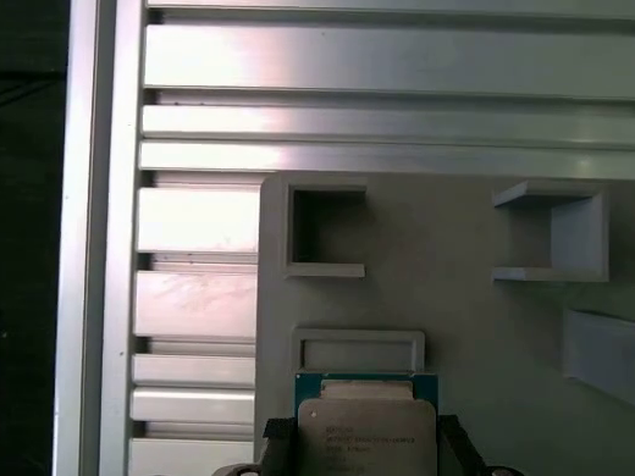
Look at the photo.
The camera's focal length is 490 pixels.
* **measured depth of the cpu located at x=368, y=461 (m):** 0.144
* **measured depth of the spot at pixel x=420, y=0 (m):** 0.235
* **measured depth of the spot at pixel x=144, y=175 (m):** 0.240
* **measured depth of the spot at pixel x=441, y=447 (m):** 0.141
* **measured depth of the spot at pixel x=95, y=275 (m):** 0.237
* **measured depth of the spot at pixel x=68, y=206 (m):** 0.237
